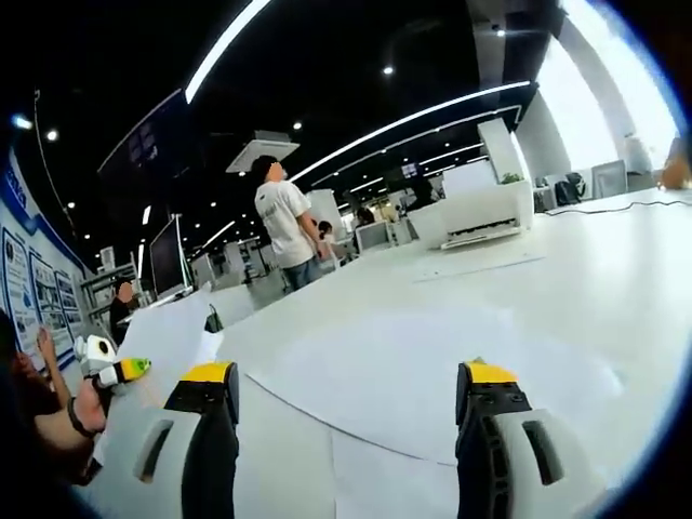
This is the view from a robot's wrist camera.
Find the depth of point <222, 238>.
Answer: 4.98 m, roughly.
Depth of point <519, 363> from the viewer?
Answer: It's about 0.13 m away.
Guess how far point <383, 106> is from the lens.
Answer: That's 3.17 m.
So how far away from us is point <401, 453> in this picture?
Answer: Roughly 0.10 m.
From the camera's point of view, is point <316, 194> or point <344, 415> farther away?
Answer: Point <316, 194>.
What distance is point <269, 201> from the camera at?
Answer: Estimated at 1.62 m.
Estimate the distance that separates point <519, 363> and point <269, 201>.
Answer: My estimate is 1.74 m.
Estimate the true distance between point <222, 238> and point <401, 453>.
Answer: Around 5.81 m.
